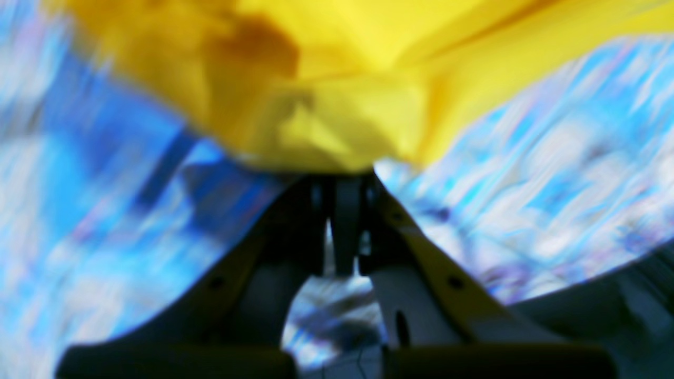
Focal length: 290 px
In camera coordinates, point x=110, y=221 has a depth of 12.3 cm.
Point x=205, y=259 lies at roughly 14.1 cm from the camera.
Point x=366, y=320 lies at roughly 17.5 cm from the camera.
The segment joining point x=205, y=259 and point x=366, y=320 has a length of 10.0 cm.
